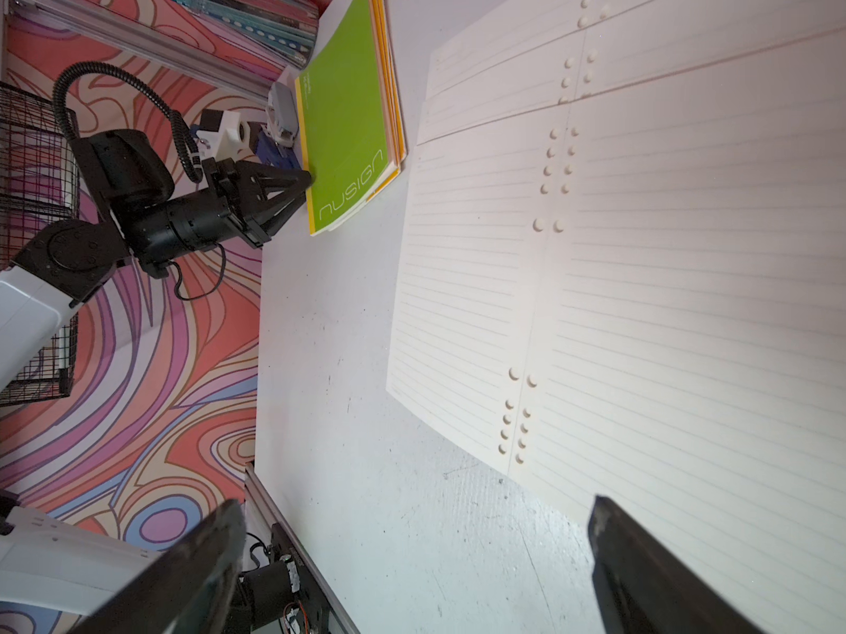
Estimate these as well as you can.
> Fingertips: closer than 10 inches to the notebook at x=346, y=148? True or false?
false
> Fingertips: closer than 3 inches to the loose lined paper at x=697, y=274? True or false?
false
